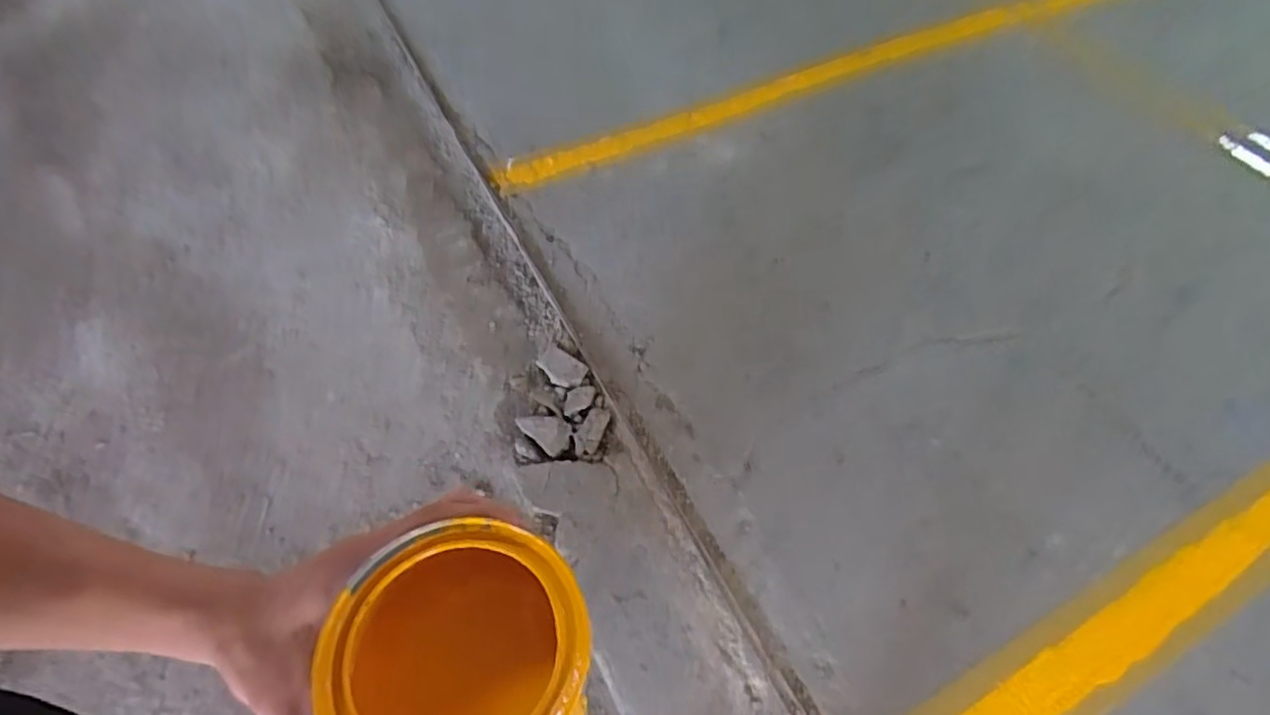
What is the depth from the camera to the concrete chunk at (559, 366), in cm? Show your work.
Opposite edges: (539, 355), (582, 383)
Actual span parallel to the image plane ≈ 11.1 cm
Span in the image = sqrt((582 - 539)^2 + (383 - 355)^2) = 51 px
Focal length ≈ 640 px
Depth = focal length * actual span / span in the image = 640 * 11.1 / 51 = 139.3 cm
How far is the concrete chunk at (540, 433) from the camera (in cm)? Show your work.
Opposite edges: (517, 417), (560, 456)
Actual span parallel to the image plane ≈ 11.7 cm
Span in the image = sqrt((560 - 517)^2 + (456 - 417)^2) = 58 px
Depth = focal length * actual span / span in the image = 640 * 11.7 / 58 = 129.1 cm
